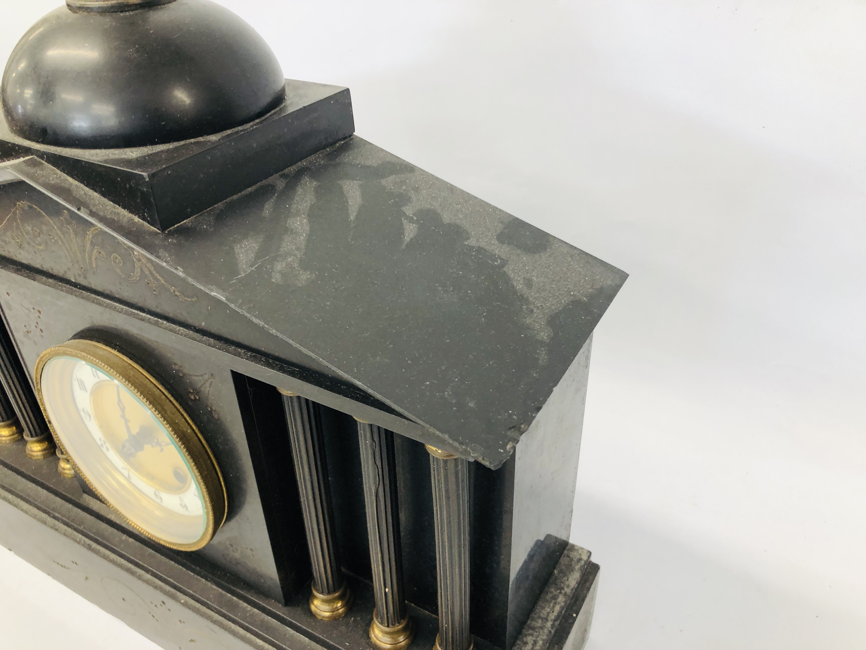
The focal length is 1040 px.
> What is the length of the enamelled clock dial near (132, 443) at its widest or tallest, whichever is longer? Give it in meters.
The estimate for the length of the enamelled clock dial near (132, 443) is 0.139m.
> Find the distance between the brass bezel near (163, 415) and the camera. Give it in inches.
The z-distance from the camera to the brass bezel near (163, 415) is 21.3in.
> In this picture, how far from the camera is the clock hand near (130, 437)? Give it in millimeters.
From where the picture was taken, the clock hand near (130, 437) is about 582mm away.
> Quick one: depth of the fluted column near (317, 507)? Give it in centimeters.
Relative to the camera, the fluted column near (317, 507) sits at a depth of 55.6cm.
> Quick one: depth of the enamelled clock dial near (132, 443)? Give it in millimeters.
Relative to the camera, the enamelled clock dial near (132, 443) sits at a depth of 584mm.
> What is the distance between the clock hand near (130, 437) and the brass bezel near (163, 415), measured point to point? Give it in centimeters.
The straight-line distance between the clock hand near (130, 437) and the brass bezel near (163, 415) is 5.2cm.
